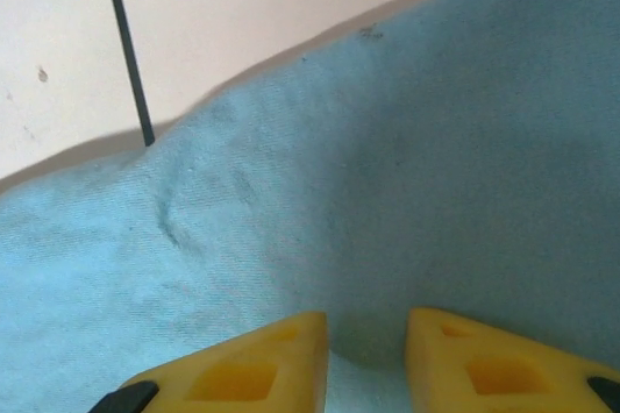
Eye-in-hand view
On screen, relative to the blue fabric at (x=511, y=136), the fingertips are lower.
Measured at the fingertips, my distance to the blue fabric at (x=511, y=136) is 4.8 centimetres.
